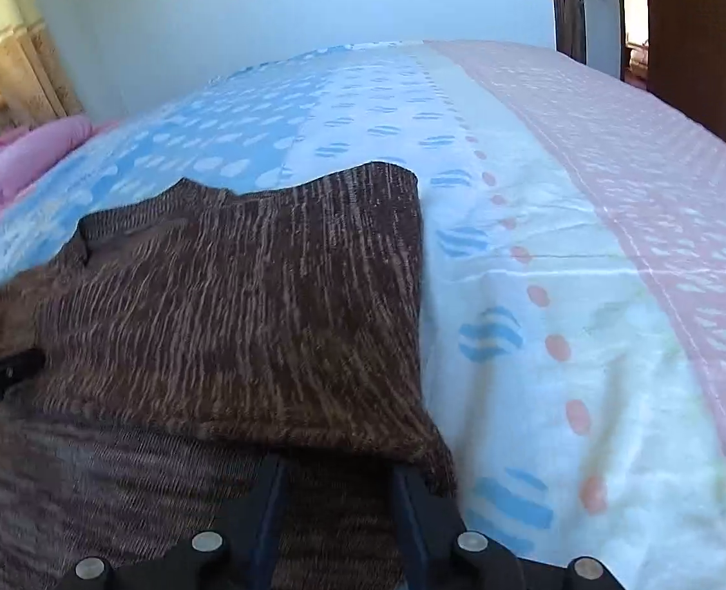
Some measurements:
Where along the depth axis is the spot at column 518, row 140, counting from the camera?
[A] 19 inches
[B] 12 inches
B
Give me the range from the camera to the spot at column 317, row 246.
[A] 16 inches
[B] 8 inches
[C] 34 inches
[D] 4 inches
B
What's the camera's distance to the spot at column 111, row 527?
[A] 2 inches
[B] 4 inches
B
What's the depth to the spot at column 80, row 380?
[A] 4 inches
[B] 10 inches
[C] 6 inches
C
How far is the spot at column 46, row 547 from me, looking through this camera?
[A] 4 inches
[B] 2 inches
A
